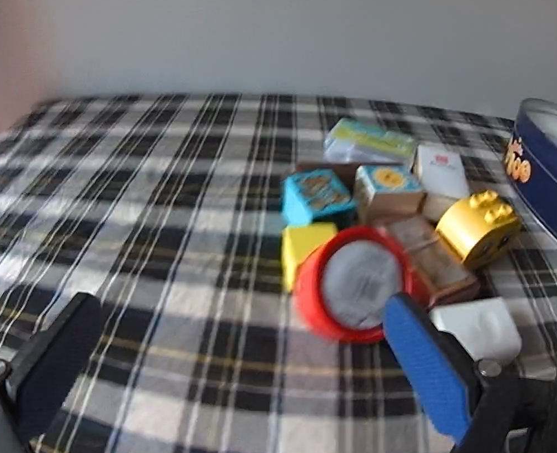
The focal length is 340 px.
true distance the point at column 337, row 155 to the point at column 335, row 116 (inches) = 4
true distance the plaid-covered bench located at column 141, row 208 to the red-rimmed lid located at column 358, row 284 (inches) = 7
true distance the point at column 439, row 349 to the point at column 513, row 225 (inches) = 6
true distance the point at column 28, row 319 to the point at column 213, row 331 (inches) = 4
which farther the red-rimmed lid located at column 358, row 284 or the plaid-covered bench located at column 141, row 208 = plaid-covered bench
